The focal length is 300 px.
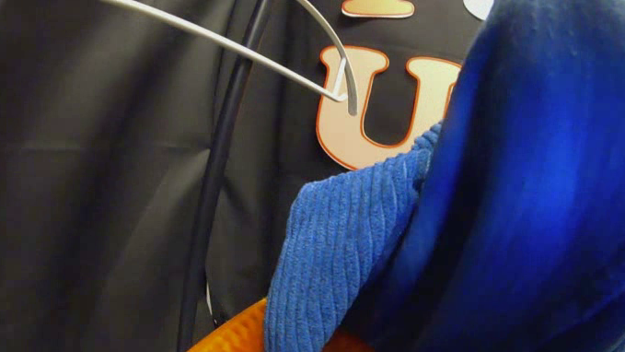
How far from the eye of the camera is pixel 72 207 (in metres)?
0.404

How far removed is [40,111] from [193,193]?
0.447 meters

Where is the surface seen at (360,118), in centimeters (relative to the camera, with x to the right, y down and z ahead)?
(10.3, -13.8, 61.0)

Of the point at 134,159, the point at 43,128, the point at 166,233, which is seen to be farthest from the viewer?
the point at 166,233

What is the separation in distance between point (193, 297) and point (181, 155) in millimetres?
533

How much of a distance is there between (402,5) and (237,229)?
0.767 m

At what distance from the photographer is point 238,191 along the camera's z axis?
734 mm

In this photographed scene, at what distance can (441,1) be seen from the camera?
54.9cm

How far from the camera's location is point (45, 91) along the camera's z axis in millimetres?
302

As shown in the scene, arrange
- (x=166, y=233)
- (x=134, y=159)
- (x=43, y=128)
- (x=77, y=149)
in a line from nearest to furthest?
(x=43, y=128), (x=77, y=149), (x=134, y=159), (x=166, y=233)

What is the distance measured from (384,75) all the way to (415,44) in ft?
0.378

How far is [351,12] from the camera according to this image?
0.610m

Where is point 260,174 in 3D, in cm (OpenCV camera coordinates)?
(-12.9, -0.3, 71.5)

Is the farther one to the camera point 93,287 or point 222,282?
point 222,282

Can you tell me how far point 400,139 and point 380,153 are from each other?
0.053m

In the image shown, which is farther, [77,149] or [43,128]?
[77,149]

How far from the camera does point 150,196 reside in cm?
60.4

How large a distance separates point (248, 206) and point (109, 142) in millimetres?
380

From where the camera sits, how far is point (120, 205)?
0.524 metres

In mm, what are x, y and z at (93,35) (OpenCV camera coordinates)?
(-385, -280, 357)

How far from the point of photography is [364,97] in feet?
1.987

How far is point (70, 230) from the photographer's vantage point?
401mm
